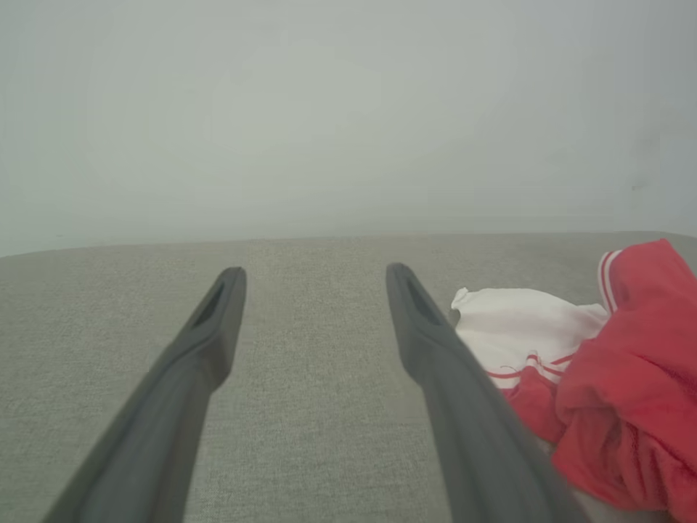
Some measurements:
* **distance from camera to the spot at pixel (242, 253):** 17 inches
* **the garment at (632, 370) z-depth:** 7 inches
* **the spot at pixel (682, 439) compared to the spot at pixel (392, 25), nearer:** The spot at pixel (682, 439)
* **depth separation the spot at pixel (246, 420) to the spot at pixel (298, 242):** 9 inches
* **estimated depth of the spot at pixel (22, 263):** 16 inches
